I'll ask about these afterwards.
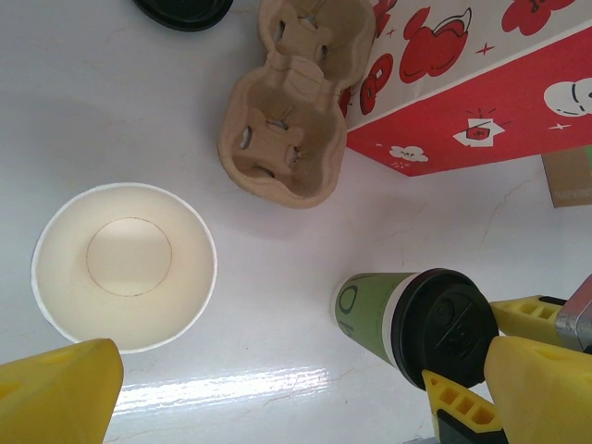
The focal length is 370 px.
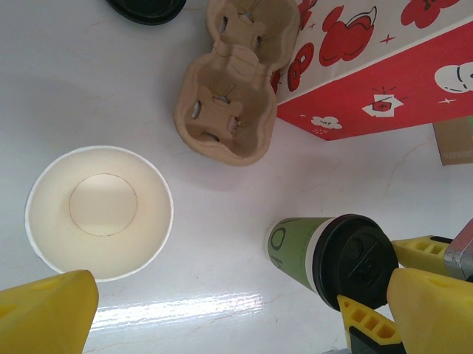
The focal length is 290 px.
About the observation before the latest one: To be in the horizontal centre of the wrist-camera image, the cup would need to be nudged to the left.
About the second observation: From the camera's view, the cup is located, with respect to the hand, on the right.
